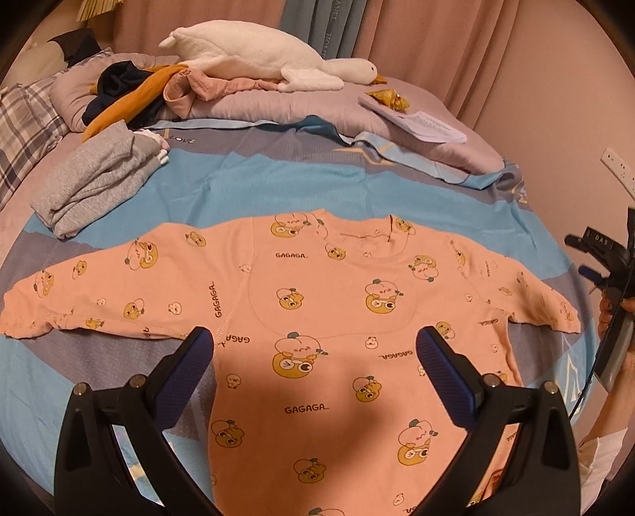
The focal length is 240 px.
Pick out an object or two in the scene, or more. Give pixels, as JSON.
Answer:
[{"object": "white plush goose", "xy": [258, 51]}, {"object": "folded grey garment", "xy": [94, 179]}]

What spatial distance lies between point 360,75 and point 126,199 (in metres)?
0.895

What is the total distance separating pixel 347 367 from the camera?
0.623 ft

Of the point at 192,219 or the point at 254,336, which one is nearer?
the point at 254,336

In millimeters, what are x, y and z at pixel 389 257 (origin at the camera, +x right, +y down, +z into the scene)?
(86, -2, 286)

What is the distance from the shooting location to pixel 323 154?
40.0cm

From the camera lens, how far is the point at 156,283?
19.9 centimetres

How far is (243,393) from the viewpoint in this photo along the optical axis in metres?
0.157

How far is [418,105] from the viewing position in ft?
2.434

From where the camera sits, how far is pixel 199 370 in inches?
3.51

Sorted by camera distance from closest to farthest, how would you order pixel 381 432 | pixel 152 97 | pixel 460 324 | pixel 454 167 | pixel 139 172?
1. pixel 381 432
2. pixel 460 324
3. pixel 139 172
4. pixel 152 97
5. pixel 454 167

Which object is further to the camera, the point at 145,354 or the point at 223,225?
the point at 223,225

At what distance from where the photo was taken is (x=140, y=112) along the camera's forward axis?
0.365 meters

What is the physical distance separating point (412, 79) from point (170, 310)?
4.707 ft

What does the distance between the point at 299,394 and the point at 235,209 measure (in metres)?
0.223

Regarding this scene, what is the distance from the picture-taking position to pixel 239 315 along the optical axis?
7.92 inches

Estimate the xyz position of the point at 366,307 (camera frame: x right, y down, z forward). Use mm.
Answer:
(47, 47, 235)

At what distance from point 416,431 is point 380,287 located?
15.2 centimetres
